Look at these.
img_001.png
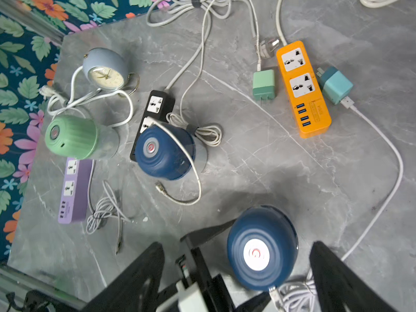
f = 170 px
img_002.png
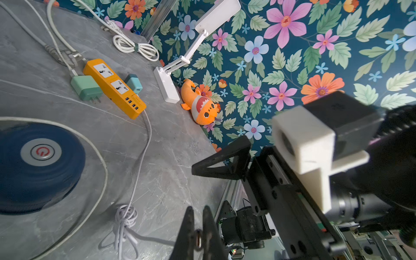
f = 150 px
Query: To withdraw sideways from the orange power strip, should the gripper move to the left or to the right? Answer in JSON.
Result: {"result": "right"}
